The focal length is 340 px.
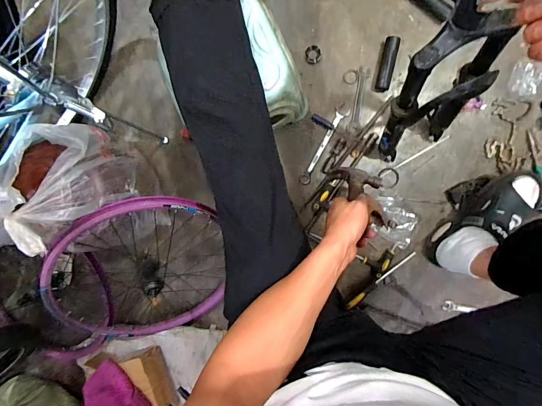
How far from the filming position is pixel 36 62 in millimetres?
549

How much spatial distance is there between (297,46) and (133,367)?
84.5cm

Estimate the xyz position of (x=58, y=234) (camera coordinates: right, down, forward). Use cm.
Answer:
(-36.7, 5.5, 56.2)

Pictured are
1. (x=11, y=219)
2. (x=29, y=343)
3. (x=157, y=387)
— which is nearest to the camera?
(x=11, y=219)

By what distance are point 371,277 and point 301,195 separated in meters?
0.266

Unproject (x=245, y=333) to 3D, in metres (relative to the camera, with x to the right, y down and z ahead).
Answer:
(-0.032, 0.161, 0.416)

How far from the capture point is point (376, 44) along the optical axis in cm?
81.4

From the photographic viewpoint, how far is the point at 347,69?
82.7cm

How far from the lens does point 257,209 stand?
51.2cm

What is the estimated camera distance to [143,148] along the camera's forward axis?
87.5cm

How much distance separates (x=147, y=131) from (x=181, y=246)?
0.982 feet

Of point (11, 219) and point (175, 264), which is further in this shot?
point (175, 264)

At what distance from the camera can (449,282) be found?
86.4 centimetres

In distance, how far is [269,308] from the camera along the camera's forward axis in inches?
17.26

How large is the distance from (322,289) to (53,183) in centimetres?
45.3

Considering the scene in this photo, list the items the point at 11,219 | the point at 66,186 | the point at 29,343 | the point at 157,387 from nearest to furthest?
1. the point at 11,219
2. the point at 66,186
3. the point at 157,387
4. the point at 29,343

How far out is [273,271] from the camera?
50.1 centimetres

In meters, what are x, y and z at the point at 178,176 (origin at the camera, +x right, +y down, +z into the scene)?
(-0.242, -0.069, 0.863)

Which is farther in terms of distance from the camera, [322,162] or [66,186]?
[322,162]

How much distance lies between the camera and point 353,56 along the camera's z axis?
2.700 feet

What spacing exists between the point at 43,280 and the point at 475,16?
799mm

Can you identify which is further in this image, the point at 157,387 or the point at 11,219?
the point at 157,387

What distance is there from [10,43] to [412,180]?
87.5 centimetres
